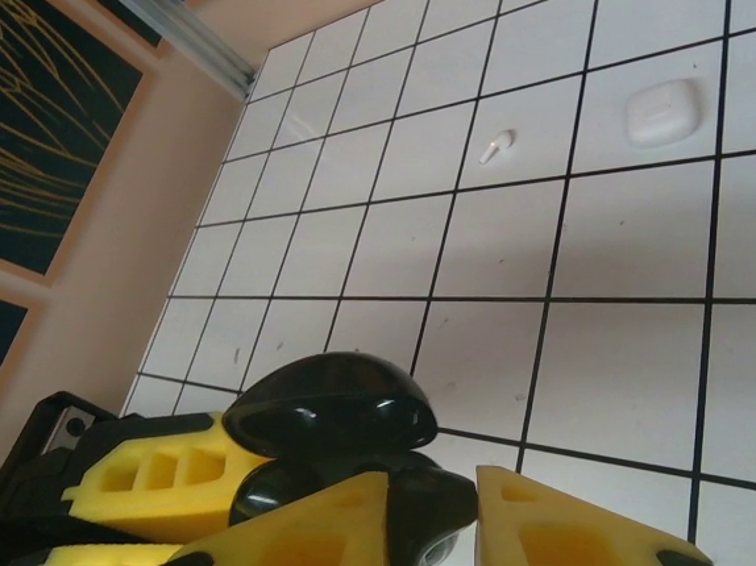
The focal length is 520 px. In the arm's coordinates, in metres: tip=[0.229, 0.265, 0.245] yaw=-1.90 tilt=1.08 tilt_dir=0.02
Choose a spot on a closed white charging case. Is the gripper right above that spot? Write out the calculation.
Closed white charging case: at (660, 111)
Where the gripper would land: (432, 498)
Error right in the picture ≈ 0.056 m
Error up in the picture ≈ 0.264 m
Picture right, in the arm's axes = (cos(yaw), sin(yaw)) = (cos(-1.90), sin(-1.90)) = (-0.323, -0.946)
Picture up, in the arm's axes = (-sin(yaw), cos(yaw)) = (0.946, -0.323)
Move = error right × picture right + error up × picture up = 0.056 × (-0.323, -0.946) + 0.264 × (0.946, -0.323) = (0.232, -0.138) m
Target = tip + move = (0.229, 0.265) + (0.232, -0.138) = (0.461, 0.127) m
Distance to move = √(0.232² + (-0.138)²) = 0.270 m
Lined up (within 0.02 m)? 0.270 ≥ 0.02, so no
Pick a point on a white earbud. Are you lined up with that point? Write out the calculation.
White earbud: at (494, 146)
Where the gripper would land: (432, 498)
Error right in the picture ≈ -0.068 m, ignoring height (the point only appears right of the landing spot because of the viewpoint)
Error up in the picture ≈ 0.314 m
Picture right, in the arm's axes = (cos(yaw), sin(yaw)) = (cos(-1.90), sin(-1.90)) = (-0.323, -0.946)
Picture up, in the arm's axes = (-sin(yaw), cos(yaw)) = (0.946, -0.323)
Move = error right × picture right + error up × picture up = -0.068 × (-0.323, -0.946) + 0.314 × (0.946, -0.323) = (0.319, -0.037) m
Target = tip + move = (0.229, 0.265) + (0.319, -0.037) = (0.548, 0.228) m
Distance to move = √(0.319² + (-0.037)²) = 0.321 m
Lined up (within 0.02 m)? 0.321 ≥ 0.02, so no
